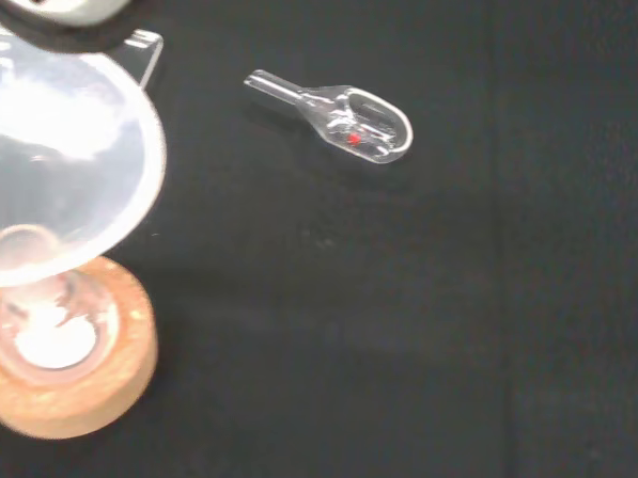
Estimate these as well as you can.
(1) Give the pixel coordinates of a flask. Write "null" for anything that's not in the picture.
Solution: (48, 332)
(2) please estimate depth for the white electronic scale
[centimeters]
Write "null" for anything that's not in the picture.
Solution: null
